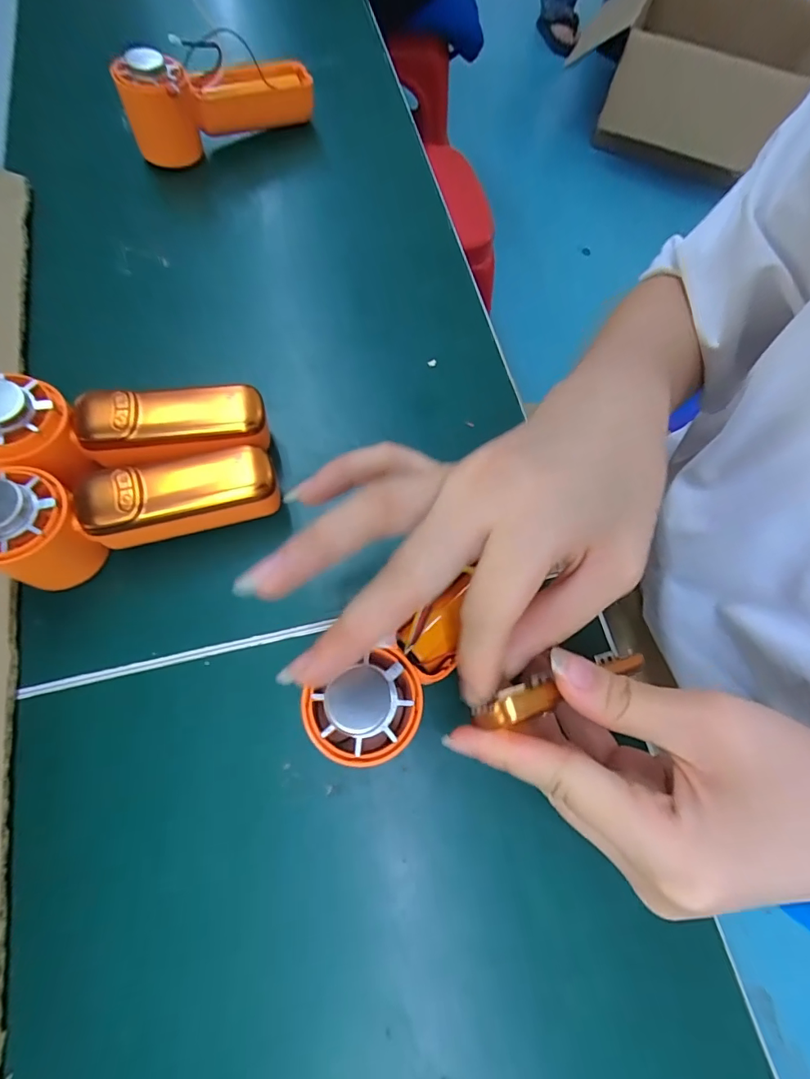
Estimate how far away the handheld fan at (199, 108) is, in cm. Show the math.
Endpoints: (112, 81), (314, 99)
Physical span ≈ 14.2 cm
Span in the image = √((314 - 112)² + (99 - 81)²) = 203 px
Focal length ≈ 460 px
Depth = focal length · physical span / span in the image = 460 · 14.2 / 203 = 32.2 cm
